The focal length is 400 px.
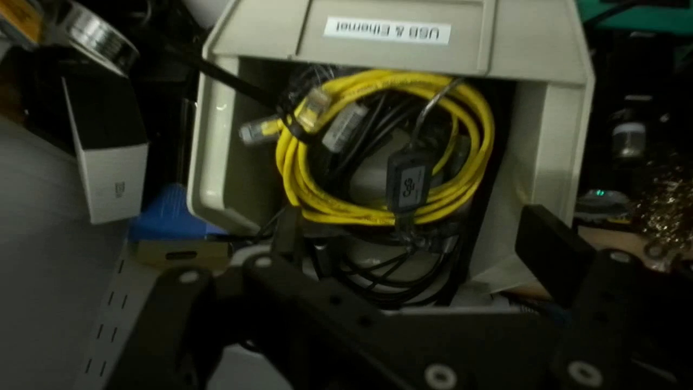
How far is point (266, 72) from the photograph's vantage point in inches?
10.08

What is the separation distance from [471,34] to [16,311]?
0.47 m

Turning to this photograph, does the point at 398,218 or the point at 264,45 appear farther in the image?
the point at 398,218

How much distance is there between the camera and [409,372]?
0.223 ft

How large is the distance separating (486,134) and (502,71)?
53mm

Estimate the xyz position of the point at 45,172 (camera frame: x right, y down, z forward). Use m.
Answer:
(-0.300, -0.023, 0.393)

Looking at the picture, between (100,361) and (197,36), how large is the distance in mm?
394

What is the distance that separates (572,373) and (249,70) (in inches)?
8.82

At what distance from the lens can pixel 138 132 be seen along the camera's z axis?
0.31 metres

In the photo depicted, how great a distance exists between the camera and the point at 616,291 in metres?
0.09

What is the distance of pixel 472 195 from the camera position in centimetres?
28.8

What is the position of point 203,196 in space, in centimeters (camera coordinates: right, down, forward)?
(-9.0, 0.1, 24.7)

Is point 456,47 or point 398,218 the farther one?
point 398,218

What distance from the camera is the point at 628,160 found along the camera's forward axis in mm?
202

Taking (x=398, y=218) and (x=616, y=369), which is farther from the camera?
(x=398, y=218)

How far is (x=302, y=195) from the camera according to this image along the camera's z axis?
0.881ft

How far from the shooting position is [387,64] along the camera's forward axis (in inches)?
8.10
